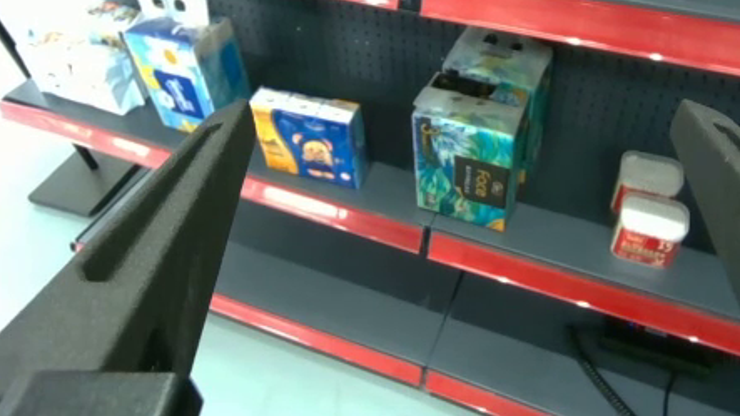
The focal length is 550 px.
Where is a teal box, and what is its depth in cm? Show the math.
Location: (465, 126)
Edge pixels: (414, 143), (517, 157)
Size in the image = sqrt((517 - 414)^2 + (157 - 143)^2) = 104 px
True size ≈ 13.2 cm
Distance from the camera = focal length * true size / size in the image = 550 * 13.2 / 104 = 69.8 cm
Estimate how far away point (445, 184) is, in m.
0.743
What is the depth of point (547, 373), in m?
0.986
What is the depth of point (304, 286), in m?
1.098
